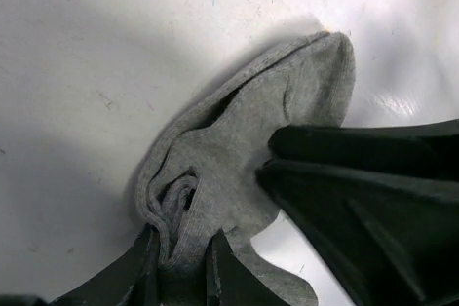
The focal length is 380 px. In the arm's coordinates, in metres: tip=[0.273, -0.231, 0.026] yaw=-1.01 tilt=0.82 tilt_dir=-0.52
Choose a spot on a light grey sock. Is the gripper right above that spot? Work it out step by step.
Light grey sock: pixel (197, 189)
Spot straight below the gripper: (174, 223)
Gap right in the image ≈ 0.011 m
Gap up in the image ≈ 0.013 m
Image right, in the arm's axes = (cos(yaw), sin(yaw)) = (cos(-1.01), sin(-1.01)) = (0.532, -0.847)
Image up, in the arm's axes = (-sin(yaw), cos(yaw)) = (0.847, 0.532)
Move = gap right × image right + gap up × image up = 0.011 × (0.532, -0.847) + 0.013 × (0.847, 0.532) = (0.017, -0.002) m
New position = tip + move = (0.273, -0.231) + (0.017, -0.002) = (0.290, -0.233) m
Distance to move = √(0.017² + (-0.002)²) = 0.017 m
Lined up (within 0.02 m)? 0.017 < 0.02, so yes
